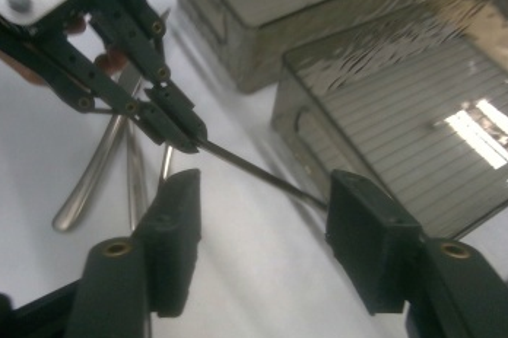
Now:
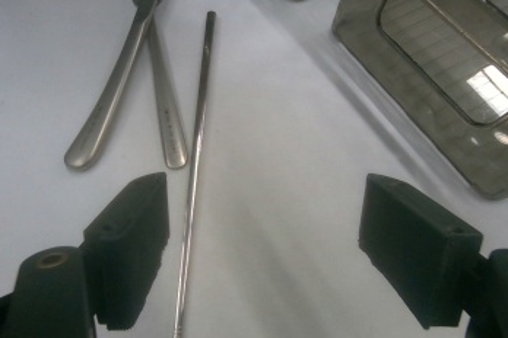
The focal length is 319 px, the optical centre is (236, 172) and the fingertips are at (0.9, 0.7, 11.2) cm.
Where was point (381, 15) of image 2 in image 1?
[298, 124]
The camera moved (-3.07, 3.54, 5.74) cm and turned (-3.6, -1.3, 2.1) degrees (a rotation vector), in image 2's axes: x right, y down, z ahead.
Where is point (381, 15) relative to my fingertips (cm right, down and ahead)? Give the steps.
Same point in image 1: (298, 124)
Lens distortion: small
Corrected for the turn = (298, 124) rotated by (3.6, 1.3, -2.1) degrees = (304, 101)
Disparity in y = 101 - 15 = 86 px
Pixels from centre = 101 - 172 = -71 px
Depth = (focal length × move down - pixels from centre × move ahead) / disparity = (319 × 3.54 - (-71) × 5.74) / 86 = (1129.26 - (-407.54)) / 86 = 1536.8 / 86 = 17.9 cm
Right of the camera ≈ 8.3 cm
Down from the camera ≈ -8.9 cm
From the fingertips = (right, down, depth) - fingertips = (8.3, -8.9, 17.9) - (0.9, 0.7, 11.2) = (7.4, -9.6, 6.7) cm
If I closed now, would that point be between the fingertips? no
